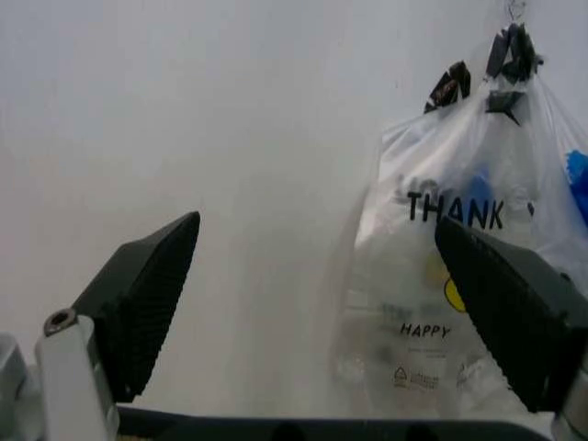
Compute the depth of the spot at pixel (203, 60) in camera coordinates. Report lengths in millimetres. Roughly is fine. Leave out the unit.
406
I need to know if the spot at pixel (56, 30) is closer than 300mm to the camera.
Nope.
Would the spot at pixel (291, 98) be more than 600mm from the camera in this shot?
Nope.
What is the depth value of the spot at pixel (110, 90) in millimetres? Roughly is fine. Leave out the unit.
415
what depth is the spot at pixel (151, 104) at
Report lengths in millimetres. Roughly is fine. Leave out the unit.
421
